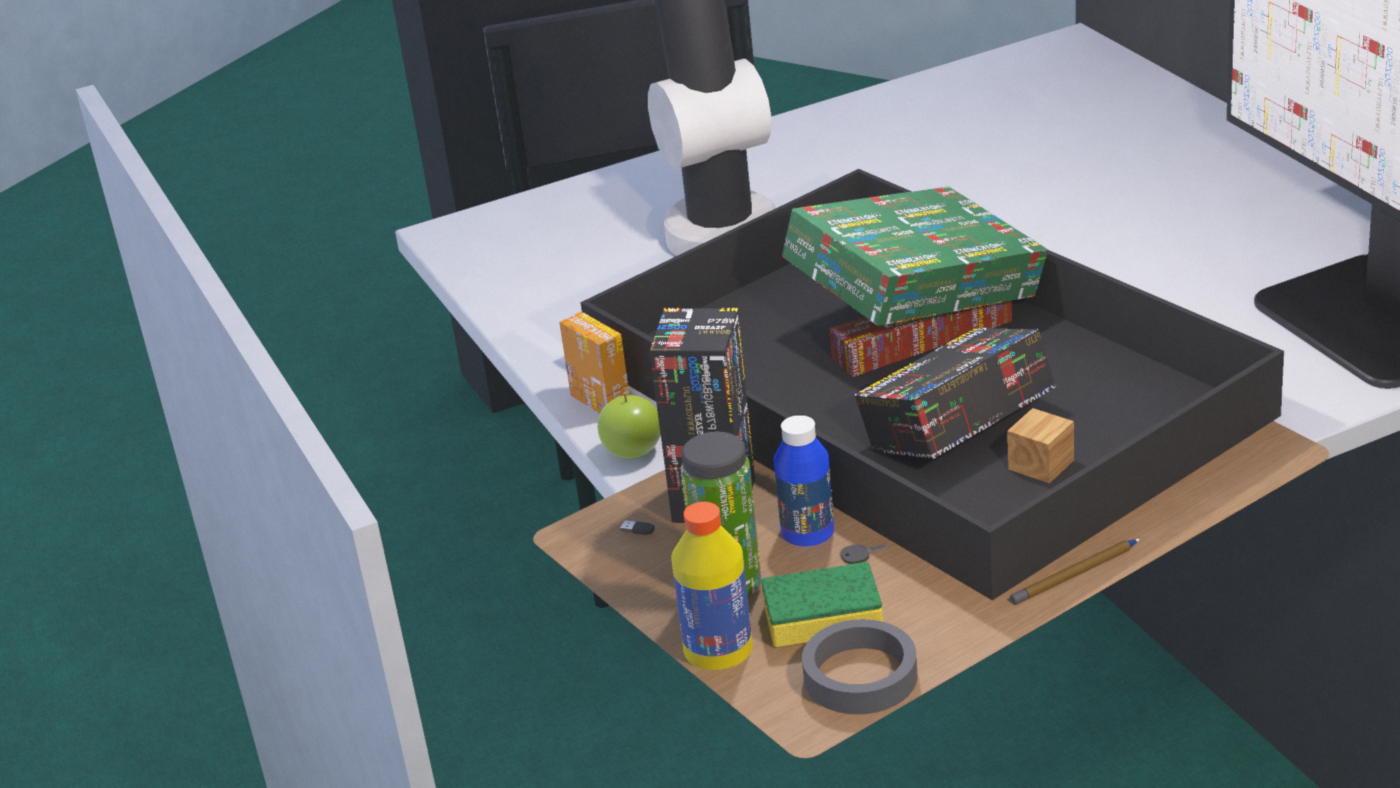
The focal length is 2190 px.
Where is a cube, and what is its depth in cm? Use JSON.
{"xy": [1040, 445], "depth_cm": 206.3}
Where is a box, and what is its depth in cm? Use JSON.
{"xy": [913, 254], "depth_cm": 221.3}
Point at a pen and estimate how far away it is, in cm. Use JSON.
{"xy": [1071, 571], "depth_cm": 195.4}
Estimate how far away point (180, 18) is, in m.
5.438
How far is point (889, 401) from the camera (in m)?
2.095
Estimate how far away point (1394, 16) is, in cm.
208.7
